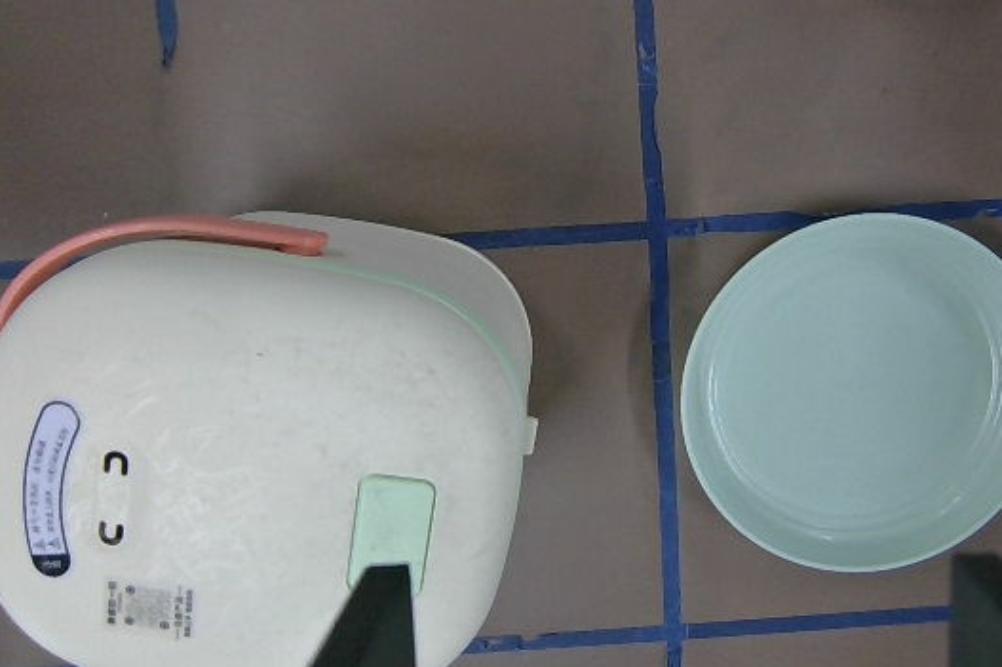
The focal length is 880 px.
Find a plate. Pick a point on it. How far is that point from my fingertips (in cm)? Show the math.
Where the fingertips would meet: at (677, 582), depth ~ 16.0 cm
Plate: at (866, 381), depth ~ 48.3 cm
Ahead = object depth - fingertip depth = 48.3 - 16.0 = 32.3 cm
Right of the fingertips ~ 12.6 cm
Down from the fingertips ~ 1.1 cm
Distance = sqrt(ahead**2 + right**2 + down**2) = sqrt(32.3**2 + 12.6**2 + 1.1**2) = 34.7 cm
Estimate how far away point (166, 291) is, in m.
0.29
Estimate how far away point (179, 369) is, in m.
0.29
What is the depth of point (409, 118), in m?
0.46
